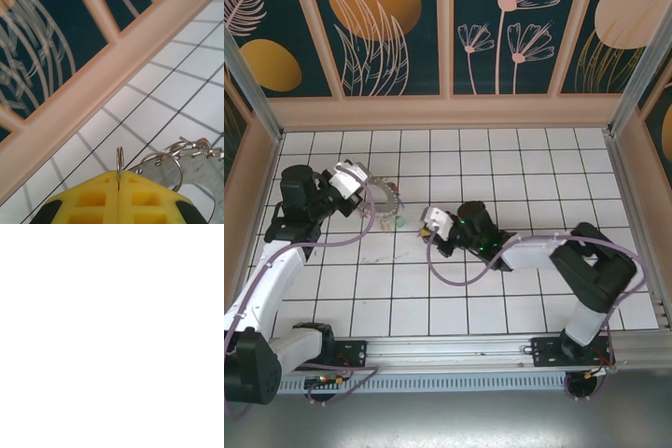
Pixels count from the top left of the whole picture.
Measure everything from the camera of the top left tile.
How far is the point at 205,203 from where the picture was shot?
27.6 cm

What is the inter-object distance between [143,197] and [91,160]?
1.252 feet

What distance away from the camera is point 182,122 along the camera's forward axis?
0.379 meters

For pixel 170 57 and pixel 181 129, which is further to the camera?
pixel 170 57

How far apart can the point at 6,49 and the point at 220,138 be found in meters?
0.464

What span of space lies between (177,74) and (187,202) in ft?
1.471

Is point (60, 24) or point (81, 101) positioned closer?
point (60, 24)

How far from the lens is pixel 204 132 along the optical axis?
0.343m

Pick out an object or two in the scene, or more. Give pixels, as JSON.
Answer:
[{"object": "flat grey keyring", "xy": [220, 165]}]

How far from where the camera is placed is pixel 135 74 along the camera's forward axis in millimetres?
558

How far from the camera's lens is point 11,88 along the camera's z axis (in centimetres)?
43.5

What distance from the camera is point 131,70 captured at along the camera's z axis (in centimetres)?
58.0

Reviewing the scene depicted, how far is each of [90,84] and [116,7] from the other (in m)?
0.214

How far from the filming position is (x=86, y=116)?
0.564 m

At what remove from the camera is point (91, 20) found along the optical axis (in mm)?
464

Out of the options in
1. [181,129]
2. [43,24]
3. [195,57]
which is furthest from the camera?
[195,57]

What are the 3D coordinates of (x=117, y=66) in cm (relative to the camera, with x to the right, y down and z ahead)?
(1.7, -13.8, 56.1)

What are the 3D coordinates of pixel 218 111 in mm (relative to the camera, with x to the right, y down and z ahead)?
(209, 0, 353)
